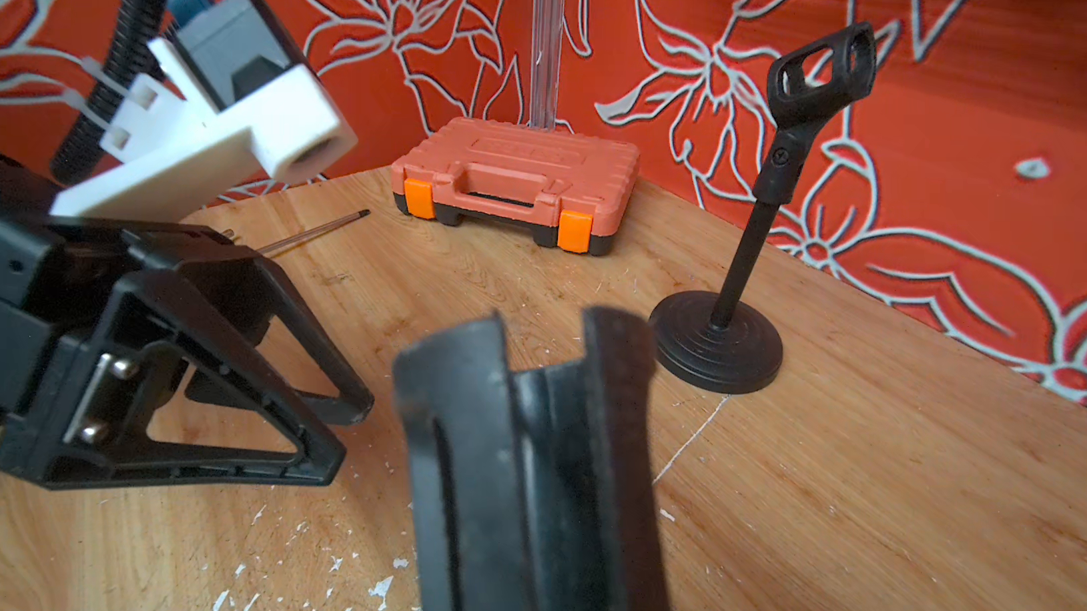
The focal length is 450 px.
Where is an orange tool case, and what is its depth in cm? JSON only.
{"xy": [551, 183], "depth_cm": 49.5}
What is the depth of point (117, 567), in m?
0.254
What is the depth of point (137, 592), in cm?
24.6
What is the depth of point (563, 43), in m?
0.733
